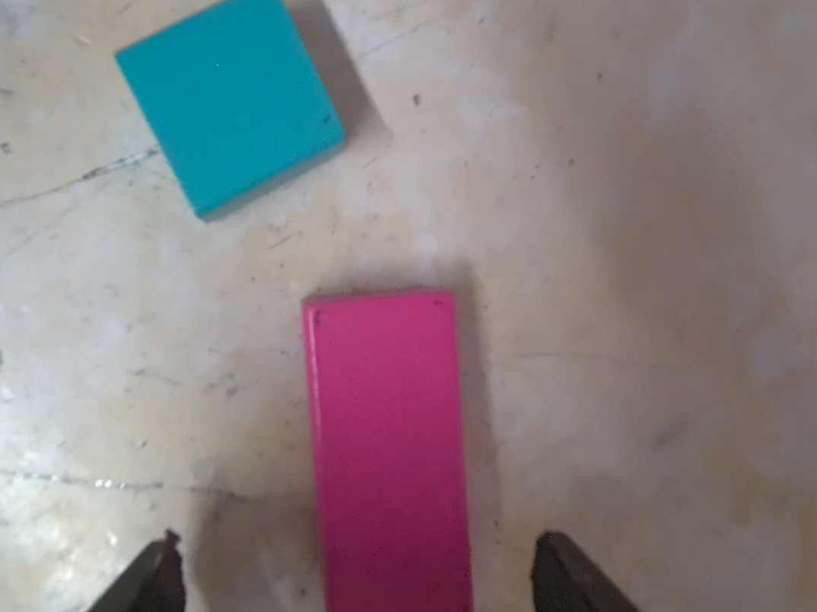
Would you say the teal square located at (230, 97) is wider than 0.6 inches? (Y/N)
Y.
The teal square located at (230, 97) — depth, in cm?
8.9 centimeters.
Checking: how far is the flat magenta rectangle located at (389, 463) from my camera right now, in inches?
3.8 inches.
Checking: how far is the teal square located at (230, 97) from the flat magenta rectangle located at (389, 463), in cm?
6.8 centimeters.
